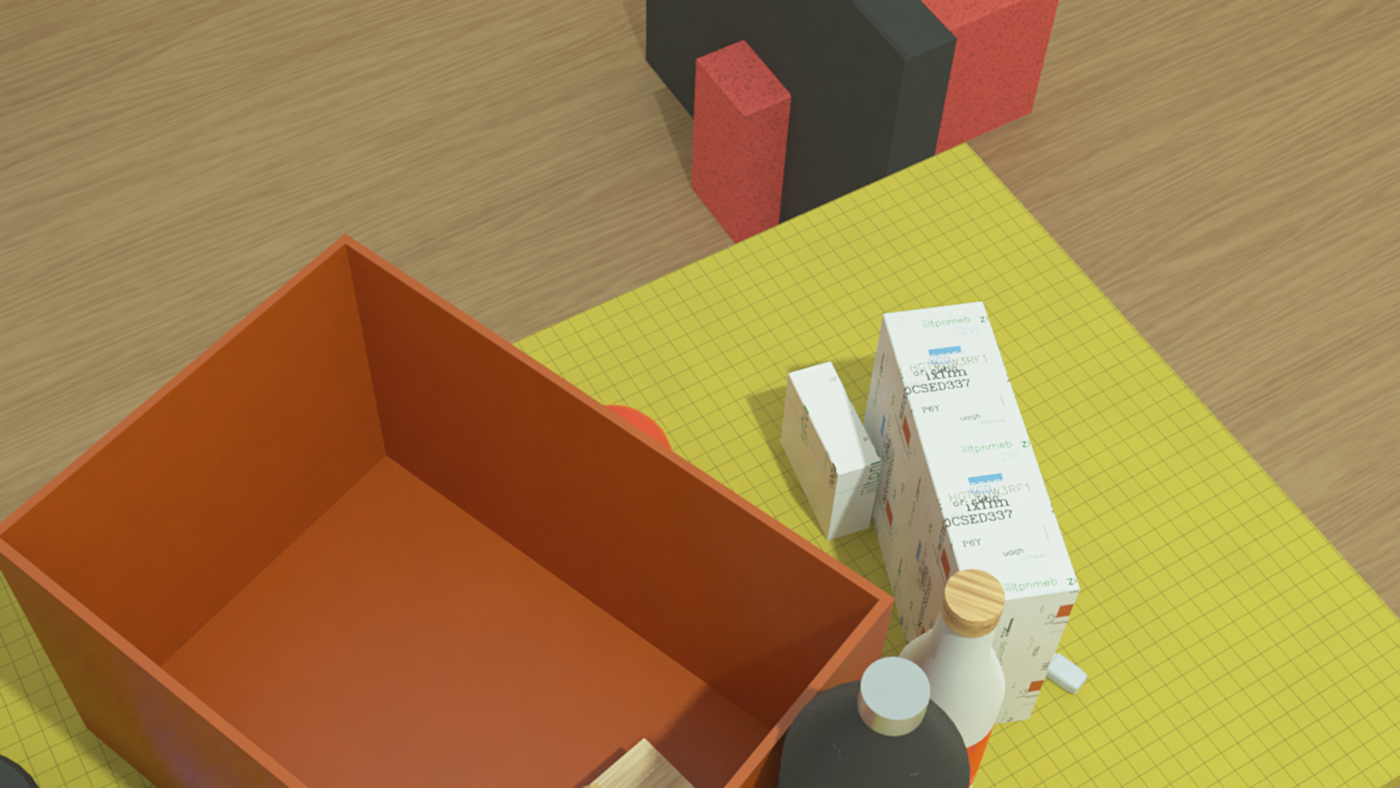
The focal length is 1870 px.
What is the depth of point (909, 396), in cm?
108.2
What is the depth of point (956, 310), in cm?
112.0
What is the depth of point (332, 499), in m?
1.21
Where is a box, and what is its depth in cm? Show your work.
Location: (829, 450)
Edges: (793, 372), (866, 527)
Apparent span = sqrt((866 - 793)^2 + (527 - 372)^2) = 171 px
True span ≈ 11.2 cm
Distance from the camera = focal length * true span / apparent span = 1870 * 11.2 / 171 = 122.5 cm
